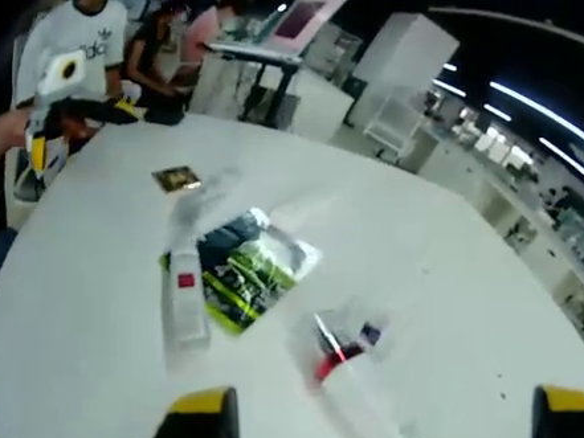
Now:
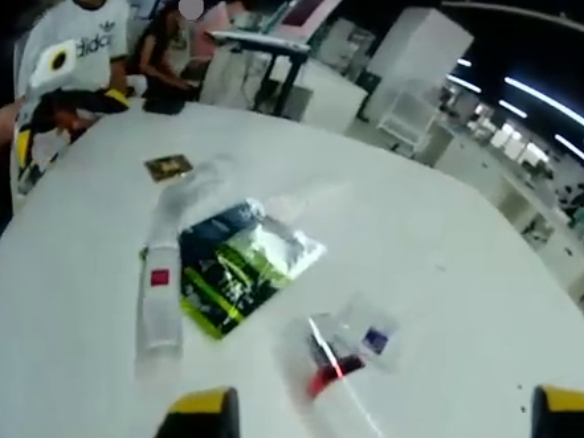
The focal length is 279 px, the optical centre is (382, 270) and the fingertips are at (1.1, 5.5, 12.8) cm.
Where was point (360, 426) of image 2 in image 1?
[364, 403]
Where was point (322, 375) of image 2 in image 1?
[329, 361]
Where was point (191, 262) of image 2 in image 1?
[208, 267]
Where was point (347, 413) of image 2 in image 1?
[352, 392]
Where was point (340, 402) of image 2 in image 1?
[347, 383]
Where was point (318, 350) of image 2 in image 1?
[324, 340]
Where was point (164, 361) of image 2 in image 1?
[196, 353]
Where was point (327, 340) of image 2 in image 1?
[332, 331]
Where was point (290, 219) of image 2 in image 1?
[291, 227]
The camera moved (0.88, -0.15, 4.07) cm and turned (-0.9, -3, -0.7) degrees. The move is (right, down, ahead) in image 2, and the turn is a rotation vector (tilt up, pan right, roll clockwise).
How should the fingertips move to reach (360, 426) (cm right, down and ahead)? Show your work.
Same point in image 1: (364, 403)
Lens distortion: too large to triangulate
Estimated depth ~ 15.9 cm
Right of the camera ~ -1.4 cm
Down from the camera ~ 10.1 cm
Offset = (right, down, depth) - fingertips = (-1.4, 10.1, 15.9) - (1.1, 5.5, 12.8) = (-2.5, 4.6, 3.1) cm
Would the fingertips close on that exact spot? no
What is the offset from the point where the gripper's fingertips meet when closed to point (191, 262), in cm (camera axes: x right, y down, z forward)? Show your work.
Same point in image 1: (208, 267)
Lens distortion: too large to triangulate
Estimated depth ~ 20.1 cm
Right of the camera ~ -16.6 cm
Down from the camera ~ -0.7 cm
Offset = (right, down, depth) - fingertips = (-16.6, -0.7, 20.1) - (1.1, 5.5, 12.8) = (-17.7, -6.2, 7.3) cm
Would the fingertips close on that exact spot? no
